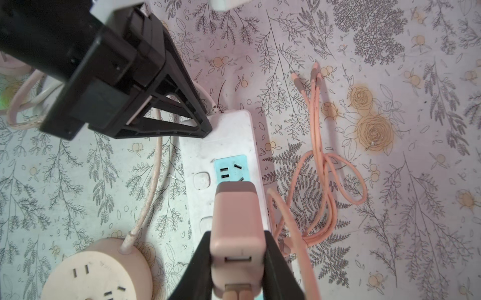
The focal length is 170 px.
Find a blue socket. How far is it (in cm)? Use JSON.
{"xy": [230, 167], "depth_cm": 16.9}
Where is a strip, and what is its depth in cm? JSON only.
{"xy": [228, 140], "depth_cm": 17.2}
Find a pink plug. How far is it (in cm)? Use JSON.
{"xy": [238, 220], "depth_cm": 8.3}
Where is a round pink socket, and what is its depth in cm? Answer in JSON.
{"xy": [99, 270], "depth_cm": 16.9}
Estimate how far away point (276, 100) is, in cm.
20.5
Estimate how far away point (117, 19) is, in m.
0.081
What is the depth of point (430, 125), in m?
0.195
